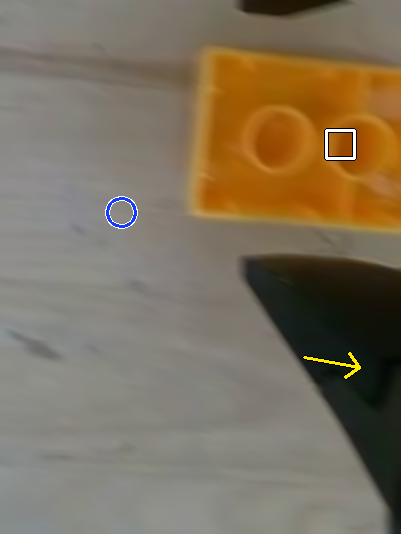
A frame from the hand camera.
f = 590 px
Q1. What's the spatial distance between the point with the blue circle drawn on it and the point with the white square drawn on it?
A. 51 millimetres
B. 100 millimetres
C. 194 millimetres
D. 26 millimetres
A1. A.

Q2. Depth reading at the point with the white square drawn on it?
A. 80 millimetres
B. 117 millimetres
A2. B.

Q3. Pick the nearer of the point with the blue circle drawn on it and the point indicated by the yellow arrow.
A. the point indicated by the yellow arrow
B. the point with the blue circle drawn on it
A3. A.

